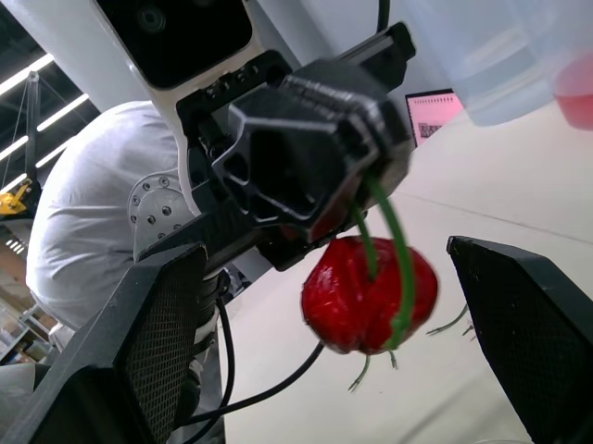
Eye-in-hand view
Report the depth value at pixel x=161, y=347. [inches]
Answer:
The depth is 3 inches.
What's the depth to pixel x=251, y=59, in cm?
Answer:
Around 13 centimeters.
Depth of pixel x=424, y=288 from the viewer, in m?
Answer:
Roughly 0.09 meters from the viewpoint.
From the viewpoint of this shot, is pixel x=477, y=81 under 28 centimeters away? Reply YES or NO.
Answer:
NO
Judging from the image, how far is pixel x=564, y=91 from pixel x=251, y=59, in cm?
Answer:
~46 centimeters
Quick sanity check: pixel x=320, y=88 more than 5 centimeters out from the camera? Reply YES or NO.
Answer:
YES
